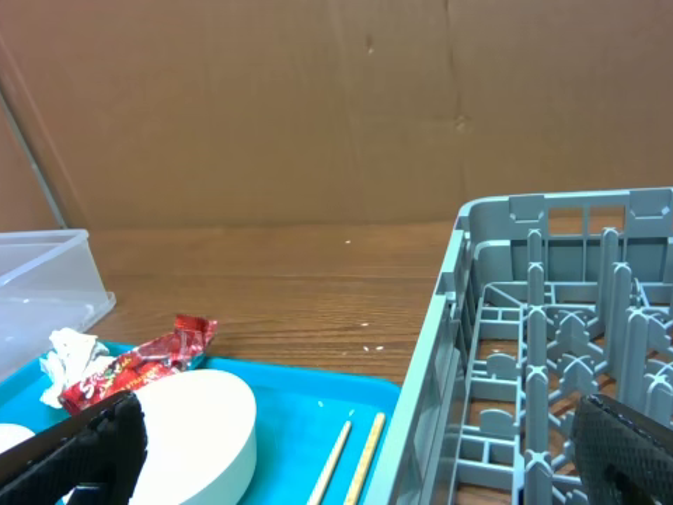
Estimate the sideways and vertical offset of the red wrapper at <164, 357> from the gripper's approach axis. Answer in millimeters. Left 175 mm, then down 183 mm.
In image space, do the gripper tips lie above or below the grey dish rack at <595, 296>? Below.
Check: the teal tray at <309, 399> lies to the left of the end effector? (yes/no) Yes.
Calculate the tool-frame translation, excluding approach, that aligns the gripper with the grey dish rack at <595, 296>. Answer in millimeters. Right 207 mm, then down 133 mm.
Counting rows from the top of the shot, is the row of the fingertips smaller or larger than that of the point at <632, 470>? Smaller.
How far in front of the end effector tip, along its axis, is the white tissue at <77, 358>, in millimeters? Approx. 258 mm.
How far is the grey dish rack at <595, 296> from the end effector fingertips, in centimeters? Approx. 37 cm.
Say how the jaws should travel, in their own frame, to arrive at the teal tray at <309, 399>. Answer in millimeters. Left 41 mm, then down 187 mm, then forward 209 mm.
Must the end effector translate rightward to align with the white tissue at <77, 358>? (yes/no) No.
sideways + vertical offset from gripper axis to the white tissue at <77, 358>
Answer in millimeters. Left 257 mm, then down 188 mm.
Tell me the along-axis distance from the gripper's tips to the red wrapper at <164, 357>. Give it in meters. Approx. 0.26 m.
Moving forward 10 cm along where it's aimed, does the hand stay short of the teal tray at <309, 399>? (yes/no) Yes.
